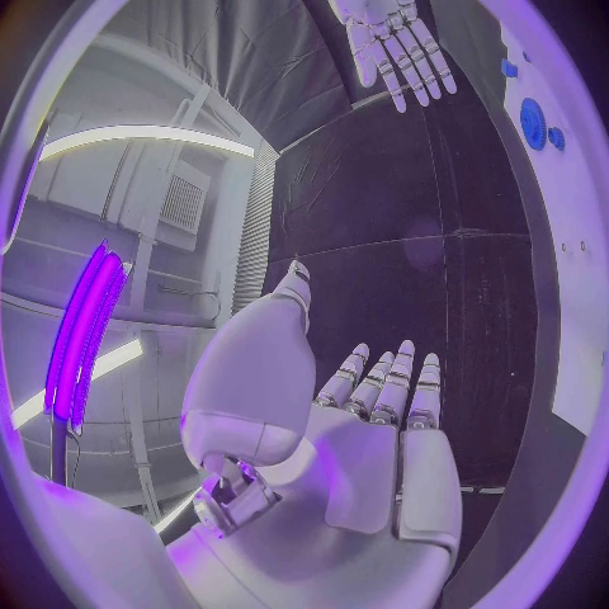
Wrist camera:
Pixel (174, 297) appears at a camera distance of 64.1 inches.
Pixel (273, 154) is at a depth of 50.2 inches.
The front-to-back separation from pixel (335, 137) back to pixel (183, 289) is 33.8 inches.
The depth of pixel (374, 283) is 26.1 inches.
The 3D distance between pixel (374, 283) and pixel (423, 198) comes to 13.6 inches.
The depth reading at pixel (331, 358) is 29.6 inches.
